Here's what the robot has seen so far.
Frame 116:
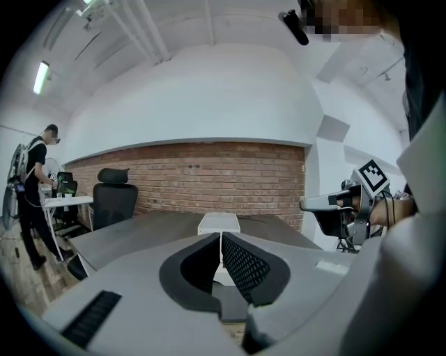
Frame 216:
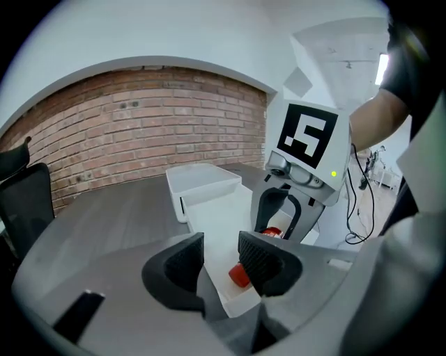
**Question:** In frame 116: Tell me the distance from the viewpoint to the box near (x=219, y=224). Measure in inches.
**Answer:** 20.8

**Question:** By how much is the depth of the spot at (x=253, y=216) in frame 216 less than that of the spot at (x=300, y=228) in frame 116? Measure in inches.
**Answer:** 28.8

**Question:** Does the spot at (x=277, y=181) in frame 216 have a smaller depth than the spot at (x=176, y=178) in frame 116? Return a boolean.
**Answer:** True

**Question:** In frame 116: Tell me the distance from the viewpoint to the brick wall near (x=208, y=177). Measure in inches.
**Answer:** 38.5

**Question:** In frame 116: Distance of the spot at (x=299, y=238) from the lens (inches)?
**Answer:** 18.4

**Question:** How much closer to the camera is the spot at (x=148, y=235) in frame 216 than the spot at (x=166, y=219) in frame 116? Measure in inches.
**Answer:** 21.3

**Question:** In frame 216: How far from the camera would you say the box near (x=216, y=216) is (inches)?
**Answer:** 10.4

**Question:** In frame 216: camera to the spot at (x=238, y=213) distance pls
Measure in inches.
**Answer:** 10.6

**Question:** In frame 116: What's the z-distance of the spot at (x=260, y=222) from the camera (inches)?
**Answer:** 29.8

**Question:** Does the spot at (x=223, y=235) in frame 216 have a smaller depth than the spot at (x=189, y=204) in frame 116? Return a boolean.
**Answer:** True

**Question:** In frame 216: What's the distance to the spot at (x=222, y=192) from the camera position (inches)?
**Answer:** 11.9

